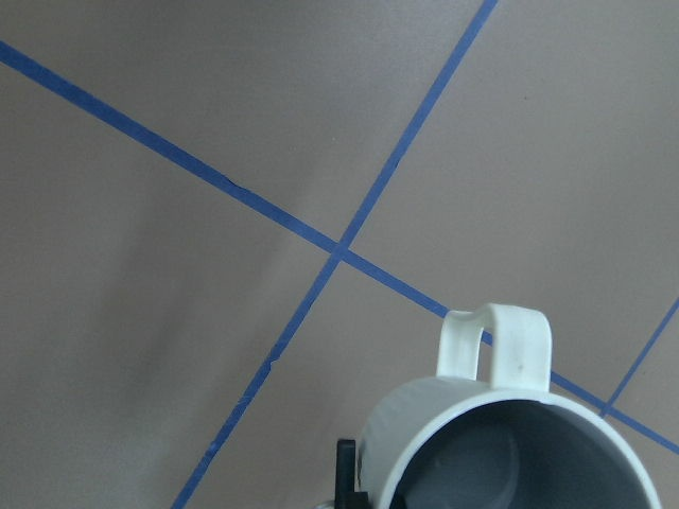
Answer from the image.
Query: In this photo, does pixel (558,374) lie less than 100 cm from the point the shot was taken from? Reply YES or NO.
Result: YES
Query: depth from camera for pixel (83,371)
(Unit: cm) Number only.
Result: 33.9
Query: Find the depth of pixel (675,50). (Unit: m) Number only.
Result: 0.441
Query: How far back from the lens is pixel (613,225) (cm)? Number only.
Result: 47.6
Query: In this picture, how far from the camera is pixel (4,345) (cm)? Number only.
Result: 31.6
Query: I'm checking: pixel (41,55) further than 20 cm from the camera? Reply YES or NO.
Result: YES
